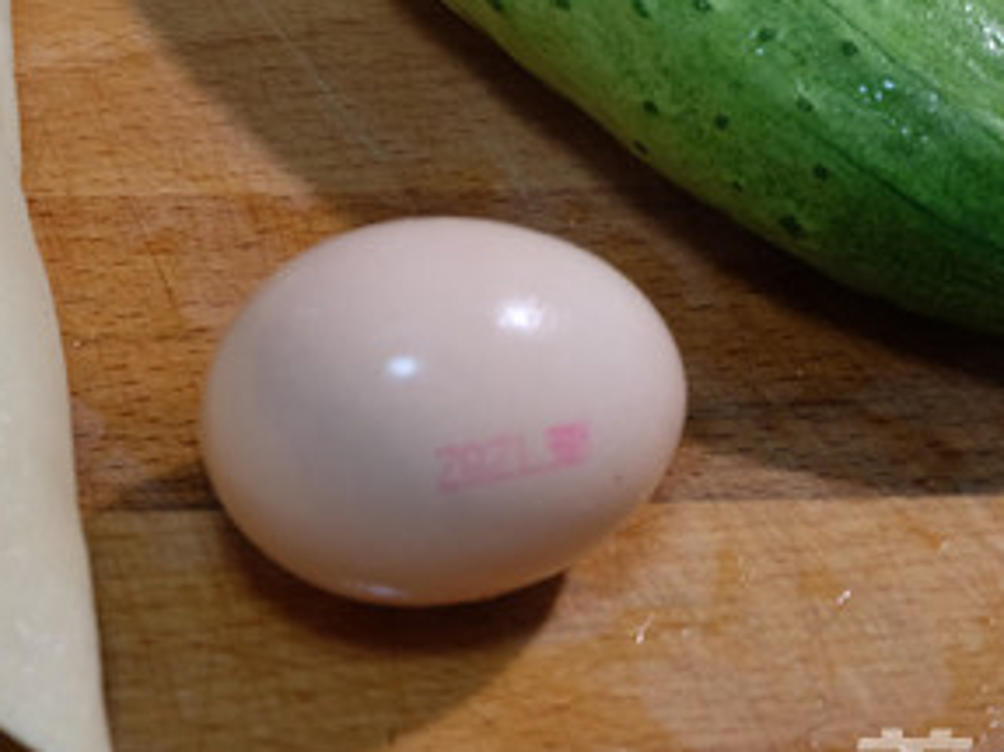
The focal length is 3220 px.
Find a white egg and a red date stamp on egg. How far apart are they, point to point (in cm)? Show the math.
White egg: at (439, 410), depth ≈ 36.0 cm
Red date stamp on egg: at (512, 456), depth ≈ 36.1 cm
Difference across the image ≈ 1.0 cm
Depth difference = 36.1 - 36.0 = 0.1 cm
Total distance = √(difference across the image² + depth difference²) = √(1.0² + 0.1²) = 1.0 cm
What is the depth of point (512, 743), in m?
0.380
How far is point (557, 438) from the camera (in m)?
0.363
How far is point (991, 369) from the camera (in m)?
0.417
